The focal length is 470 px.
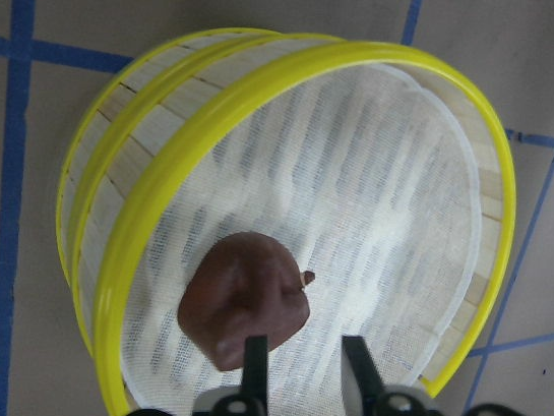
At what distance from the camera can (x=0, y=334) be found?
268 mm

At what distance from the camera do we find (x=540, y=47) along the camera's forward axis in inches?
16.20

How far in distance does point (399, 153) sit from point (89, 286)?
16.8 cm

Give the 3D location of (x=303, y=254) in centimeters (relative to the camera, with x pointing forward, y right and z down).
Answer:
(24.7, 1.4, 2.4)

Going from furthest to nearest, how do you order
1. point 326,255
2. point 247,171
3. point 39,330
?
point 39,330 → point 326,255 → point 247,171

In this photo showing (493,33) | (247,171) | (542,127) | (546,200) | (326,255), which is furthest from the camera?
(546,200)

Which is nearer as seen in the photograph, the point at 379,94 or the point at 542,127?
the point at 379,94

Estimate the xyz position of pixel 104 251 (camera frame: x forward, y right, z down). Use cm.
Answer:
(16.8, -6.2, 1.6)

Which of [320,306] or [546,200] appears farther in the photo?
[546,200]

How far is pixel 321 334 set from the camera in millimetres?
274

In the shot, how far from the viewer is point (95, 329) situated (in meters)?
0.170

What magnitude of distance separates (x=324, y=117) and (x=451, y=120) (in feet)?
0.230

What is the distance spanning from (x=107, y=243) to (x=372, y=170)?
14.3 cm

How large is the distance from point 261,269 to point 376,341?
0.134m

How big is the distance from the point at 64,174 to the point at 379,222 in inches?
6.79

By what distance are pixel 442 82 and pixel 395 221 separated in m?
0.086

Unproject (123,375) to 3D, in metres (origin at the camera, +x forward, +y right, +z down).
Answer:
(0.210, -0.068, 0.075)

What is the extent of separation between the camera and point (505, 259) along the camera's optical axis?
0.878 ft

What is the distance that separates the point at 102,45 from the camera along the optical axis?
242mm

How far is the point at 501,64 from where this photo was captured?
395 millimetres

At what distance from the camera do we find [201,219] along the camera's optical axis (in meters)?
0.211

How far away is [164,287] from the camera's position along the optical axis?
21.2 cm

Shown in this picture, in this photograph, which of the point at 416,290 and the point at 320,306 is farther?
the point at 416,290
